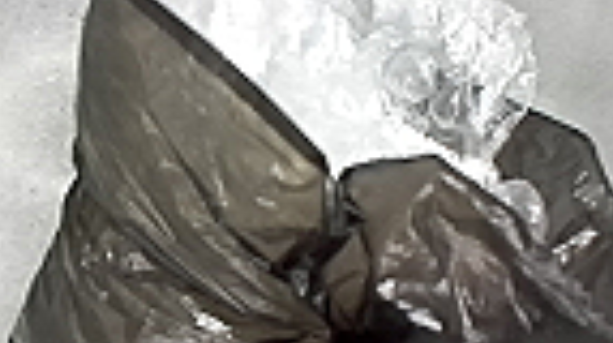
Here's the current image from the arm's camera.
Input: Depth estimate for point (447, 280), please.
Output: 11.9cm
Input: Find the distance between point (32, 242) and the camera.
Output: 58.3cm
Input: What is the Euclidean distance between point (323, 233) and point (23, 177)?
Output: 60.4cm
Input: I want the one farther from the camera, point (23, 177) or point (315, 173).
Output: point (23, 177)
Input: Determine whether point (323, 233) is located at a distance greater than 6.8cm from the camera. Reply YES or NO.
Output: YES
